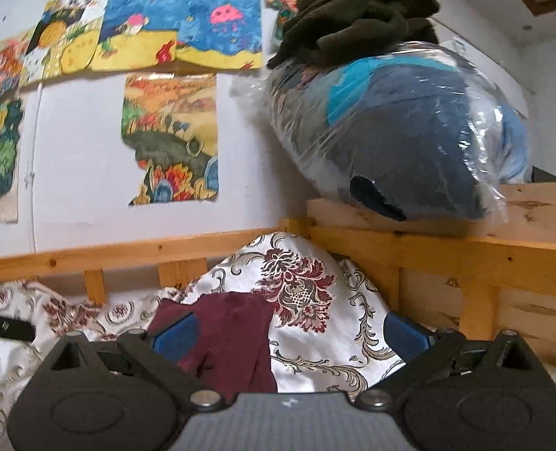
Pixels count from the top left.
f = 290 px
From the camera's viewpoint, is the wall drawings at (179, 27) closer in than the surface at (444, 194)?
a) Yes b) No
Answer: b
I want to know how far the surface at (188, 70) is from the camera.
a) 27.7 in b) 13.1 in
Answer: a
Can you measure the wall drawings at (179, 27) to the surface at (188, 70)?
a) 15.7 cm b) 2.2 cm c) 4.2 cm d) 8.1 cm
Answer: a
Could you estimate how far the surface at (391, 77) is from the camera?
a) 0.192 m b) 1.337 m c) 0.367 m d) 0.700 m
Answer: c
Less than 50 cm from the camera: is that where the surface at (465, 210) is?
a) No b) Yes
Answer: b
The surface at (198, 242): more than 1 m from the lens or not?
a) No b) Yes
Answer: a
